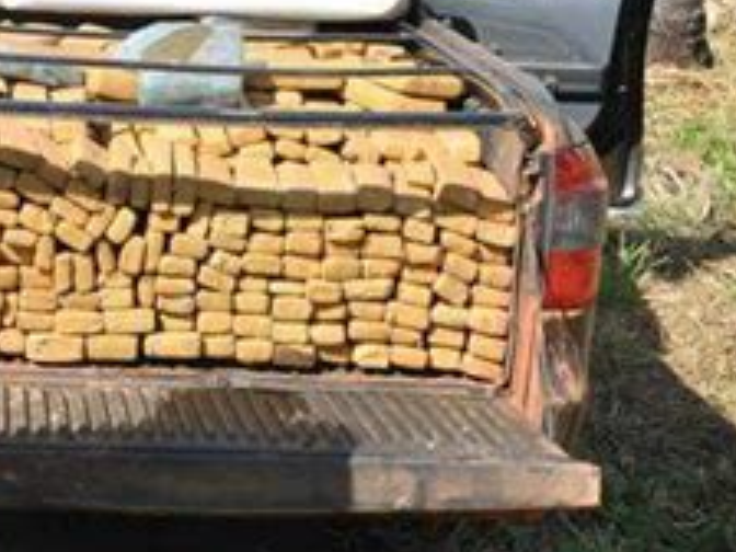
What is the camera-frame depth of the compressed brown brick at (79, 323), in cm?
345.1
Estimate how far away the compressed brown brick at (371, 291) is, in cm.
343.2
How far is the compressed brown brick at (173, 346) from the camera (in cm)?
345.9
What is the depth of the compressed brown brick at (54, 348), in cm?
345.3
